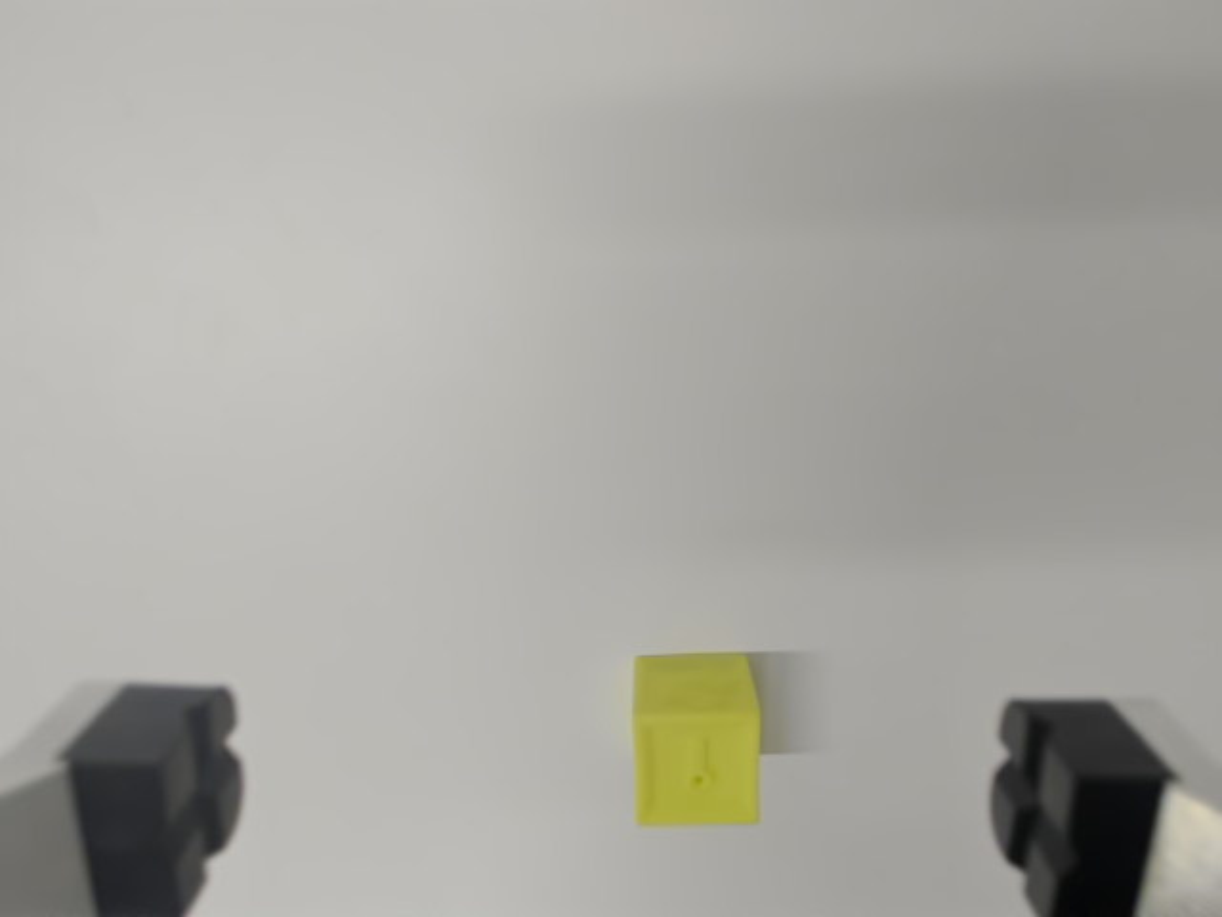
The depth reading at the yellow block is 407 mm.
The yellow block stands 53 mm high.
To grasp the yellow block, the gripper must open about 52 mm.
